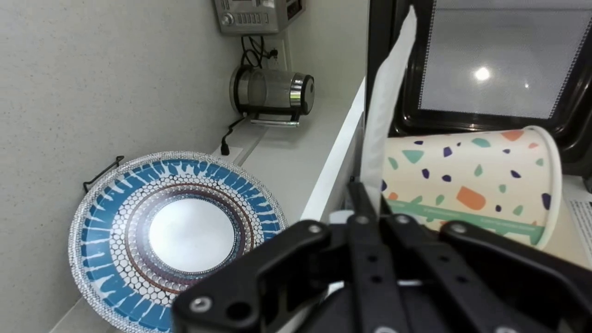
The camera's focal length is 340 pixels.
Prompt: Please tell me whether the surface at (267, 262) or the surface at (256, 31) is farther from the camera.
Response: The surface at (256, 31).

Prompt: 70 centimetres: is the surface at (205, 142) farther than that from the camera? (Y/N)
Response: Y.

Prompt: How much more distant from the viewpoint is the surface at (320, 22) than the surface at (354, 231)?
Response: Roughly 109.2 centimetres.

